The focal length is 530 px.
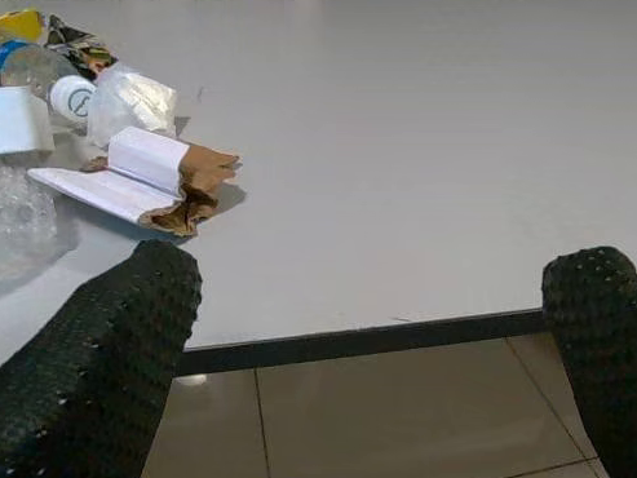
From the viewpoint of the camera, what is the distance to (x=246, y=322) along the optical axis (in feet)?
0.70

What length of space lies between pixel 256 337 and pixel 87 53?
33.5 cm

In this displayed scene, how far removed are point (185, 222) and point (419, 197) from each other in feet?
0.41

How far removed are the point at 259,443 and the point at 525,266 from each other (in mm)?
854

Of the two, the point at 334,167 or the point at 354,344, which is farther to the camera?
the point at 334,167

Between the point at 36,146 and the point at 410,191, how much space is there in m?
0.19

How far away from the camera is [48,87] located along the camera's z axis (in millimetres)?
353

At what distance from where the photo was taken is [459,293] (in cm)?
22.5

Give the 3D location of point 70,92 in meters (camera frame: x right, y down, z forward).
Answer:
(-0.161, -0.095, 0.340)

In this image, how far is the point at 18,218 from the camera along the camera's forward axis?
238 millimetres

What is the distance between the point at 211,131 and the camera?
36.1cm

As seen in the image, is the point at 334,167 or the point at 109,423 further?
the point at 334,167

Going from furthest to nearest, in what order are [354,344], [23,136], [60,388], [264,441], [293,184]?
1. [264,441]
2. [293,184]
3. [23,136]
4. [354,344]
5. [60,388]

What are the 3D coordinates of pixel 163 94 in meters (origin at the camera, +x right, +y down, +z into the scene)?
(-0.103, -0.096, 0.346)

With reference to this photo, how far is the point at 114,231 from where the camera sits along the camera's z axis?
0.26 metres

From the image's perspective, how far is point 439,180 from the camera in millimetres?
303

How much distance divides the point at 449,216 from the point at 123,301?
0.22 meters

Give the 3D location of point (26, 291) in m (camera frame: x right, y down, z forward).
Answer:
(-0.126, 0.022, 0.229)

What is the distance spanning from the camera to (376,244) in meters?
0.25

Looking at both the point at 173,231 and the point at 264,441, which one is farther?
the point at 264,441

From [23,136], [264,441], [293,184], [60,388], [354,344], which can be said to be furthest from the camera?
[264,441]

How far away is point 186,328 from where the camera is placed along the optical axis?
3.80 inches

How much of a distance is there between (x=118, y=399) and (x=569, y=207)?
26.8 cm
